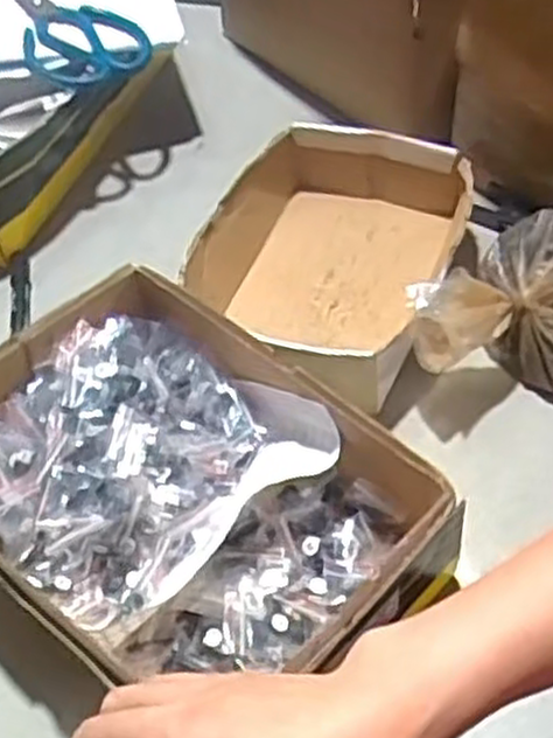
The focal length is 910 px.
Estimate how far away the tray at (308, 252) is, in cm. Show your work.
Endpoints: (455, 149), (333, 391)
True size ≈ 21.8 cm
Size in pixels = sqrt((455 - 333)^2 + (391 - 149)^2) = 271 px
Distance from the camera = focal length * true size / size in pixels = 910 * 21.8 / 271 = 73.2 cm
